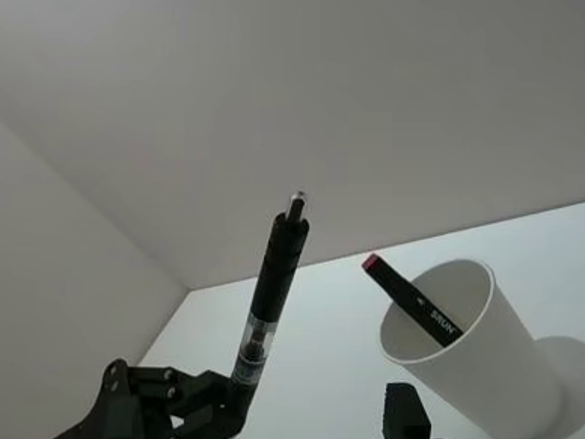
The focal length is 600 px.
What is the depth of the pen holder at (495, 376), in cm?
38.4
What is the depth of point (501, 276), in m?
0.549
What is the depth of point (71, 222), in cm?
102.9
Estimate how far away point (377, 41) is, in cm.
52.7
